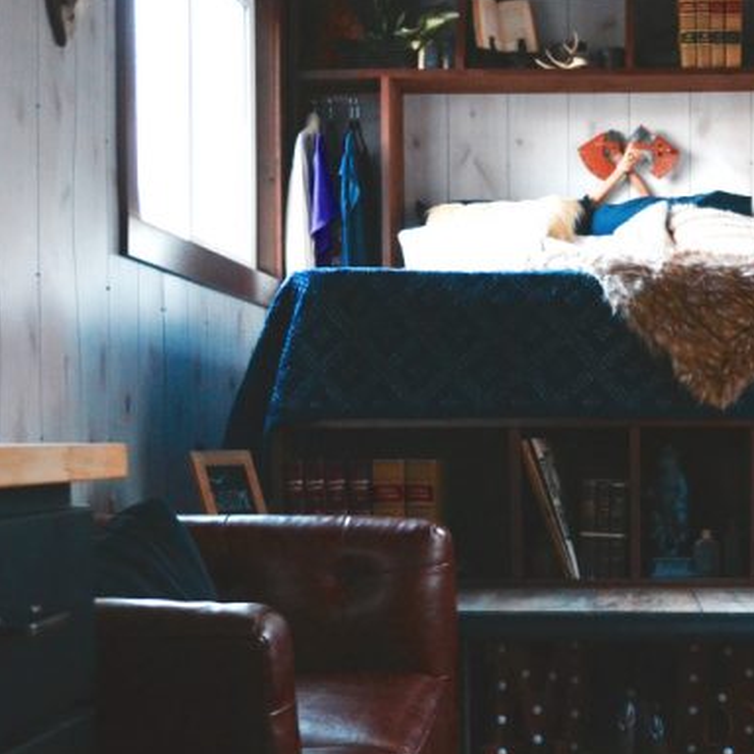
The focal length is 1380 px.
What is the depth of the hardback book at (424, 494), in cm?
331.6
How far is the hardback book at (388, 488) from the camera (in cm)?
331.2
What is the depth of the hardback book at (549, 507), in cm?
325.2
